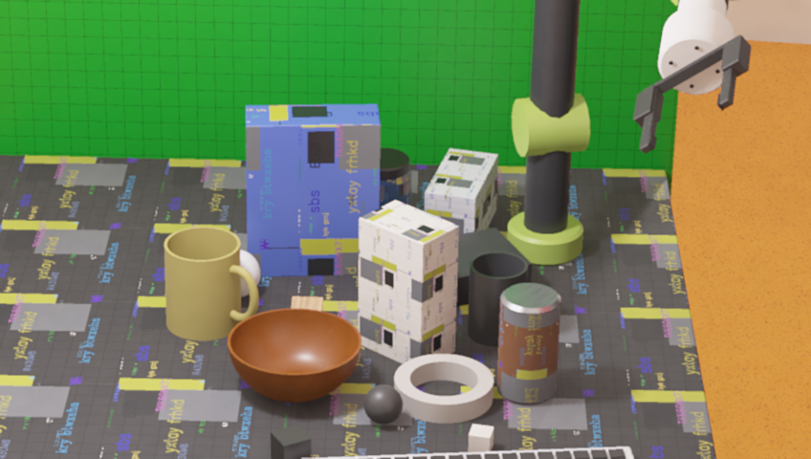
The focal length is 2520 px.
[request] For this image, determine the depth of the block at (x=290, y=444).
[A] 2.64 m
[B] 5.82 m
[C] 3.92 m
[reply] A
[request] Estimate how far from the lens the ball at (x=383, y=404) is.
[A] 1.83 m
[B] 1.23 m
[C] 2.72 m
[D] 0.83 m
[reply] C
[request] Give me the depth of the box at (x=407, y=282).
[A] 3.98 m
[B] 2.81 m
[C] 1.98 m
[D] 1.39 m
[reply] B
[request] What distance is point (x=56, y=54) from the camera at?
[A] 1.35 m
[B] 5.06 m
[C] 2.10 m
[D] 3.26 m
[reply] D
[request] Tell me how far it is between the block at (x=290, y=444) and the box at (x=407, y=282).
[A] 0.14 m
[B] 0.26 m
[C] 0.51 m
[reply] B
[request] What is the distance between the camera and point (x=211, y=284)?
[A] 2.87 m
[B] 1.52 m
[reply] A
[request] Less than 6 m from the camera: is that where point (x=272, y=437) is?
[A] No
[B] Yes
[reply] B
